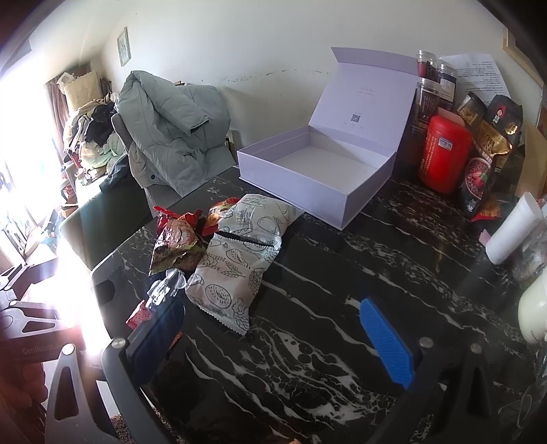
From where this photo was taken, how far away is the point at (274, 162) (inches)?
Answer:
17.0
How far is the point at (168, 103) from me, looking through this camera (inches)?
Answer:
25.3
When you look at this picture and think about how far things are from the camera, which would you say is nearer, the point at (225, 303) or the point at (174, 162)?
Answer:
point at (225, 303)
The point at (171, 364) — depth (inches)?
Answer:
6.6
